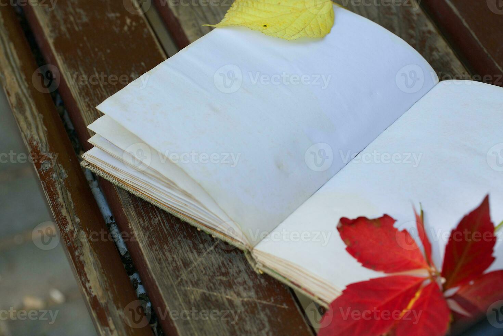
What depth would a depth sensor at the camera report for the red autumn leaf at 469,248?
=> Maybe 347 millimeters.
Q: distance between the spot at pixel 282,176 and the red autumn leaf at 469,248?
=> That's roughly 117 millimeters.
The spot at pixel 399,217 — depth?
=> I'd estimate 391 millimeters.
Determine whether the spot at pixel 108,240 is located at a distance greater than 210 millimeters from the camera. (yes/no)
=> yes
